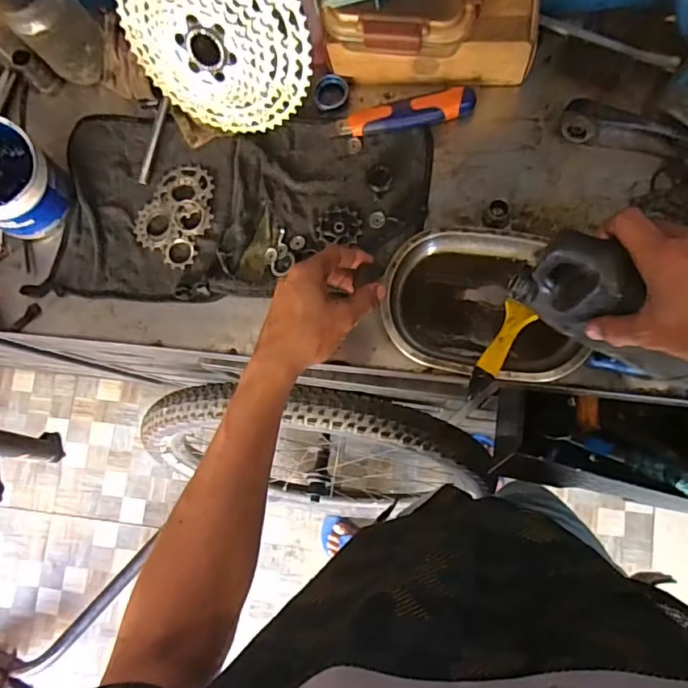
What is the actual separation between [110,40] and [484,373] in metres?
0.533

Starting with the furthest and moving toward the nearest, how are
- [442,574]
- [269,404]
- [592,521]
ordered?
1. [592,521]
2. [269,404]
3. [442,574]

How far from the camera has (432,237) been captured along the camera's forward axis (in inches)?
22.37

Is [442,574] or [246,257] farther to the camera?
[246,257]

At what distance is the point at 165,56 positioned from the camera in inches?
22.78

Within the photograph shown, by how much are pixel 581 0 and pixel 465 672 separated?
0.655 m

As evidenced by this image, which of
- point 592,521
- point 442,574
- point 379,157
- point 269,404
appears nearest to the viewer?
point 442,574

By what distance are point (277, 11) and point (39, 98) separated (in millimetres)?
352

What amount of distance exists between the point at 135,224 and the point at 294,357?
1.059 feet

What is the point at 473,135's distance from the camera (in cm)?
61.1

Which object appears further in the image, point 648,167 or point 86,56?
point 86,56

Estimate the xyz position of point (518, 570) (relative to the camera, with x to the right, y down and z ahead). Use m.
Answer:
(0.120, 0.156, 0.348)

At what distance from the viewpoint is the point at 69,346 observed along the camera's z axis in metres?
0.951

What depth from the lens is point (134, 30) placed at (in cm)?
57.1

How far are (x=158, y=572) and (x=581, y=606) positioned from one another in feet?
0.947

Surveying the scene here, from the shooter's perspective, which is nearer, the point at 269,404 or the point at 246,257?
the point at 269,404

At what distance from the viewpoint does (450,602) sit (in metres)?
0.305

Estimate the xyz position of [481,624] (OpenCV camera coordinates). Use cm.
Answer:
(7.9, 15.9, 28.5)

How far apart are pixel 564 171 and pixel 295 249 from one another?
1.022 feet

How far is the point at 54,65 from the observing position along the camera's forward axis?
646 mm

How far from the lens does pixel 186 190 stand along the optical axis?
24.96 inches

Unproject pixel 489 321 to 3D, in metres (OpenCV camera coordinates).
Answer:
(0.157, -0.022, 0.559)

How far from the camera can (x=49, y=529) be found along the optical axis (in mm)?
1429
